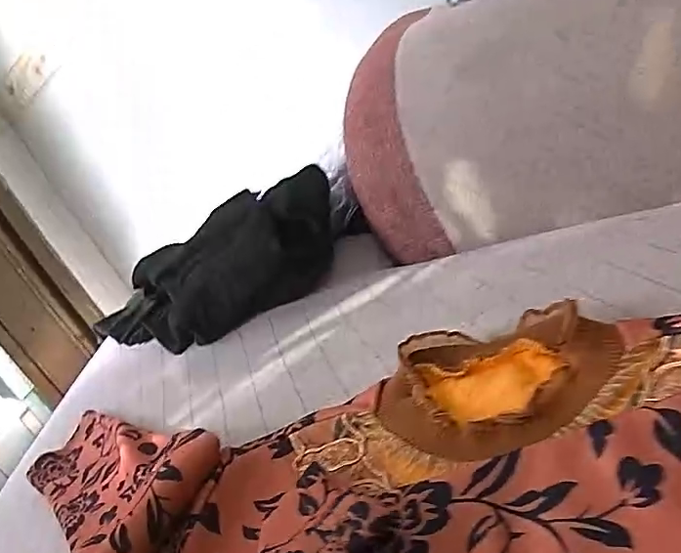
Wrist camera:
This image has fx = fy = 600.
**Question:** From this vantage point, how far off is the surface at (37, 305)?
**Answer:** 1194 mm

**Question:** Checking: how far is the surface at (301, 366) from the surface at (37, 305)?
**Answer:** 923 mm

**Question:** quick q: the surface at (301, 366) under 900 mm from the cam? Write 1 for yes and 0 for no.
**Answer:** 1

